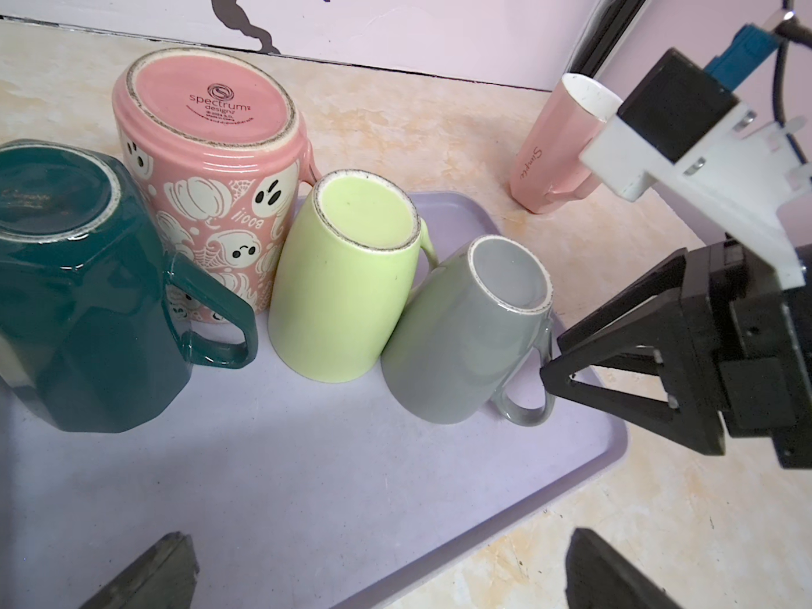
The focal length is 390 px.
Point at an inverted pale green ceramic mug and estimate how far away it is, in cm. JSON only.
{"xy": [344, 284], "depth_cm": 19.2}
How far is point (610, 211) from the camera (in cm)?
51.3
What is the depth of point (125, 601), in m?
0.07
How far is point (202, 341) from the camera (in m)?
0.22
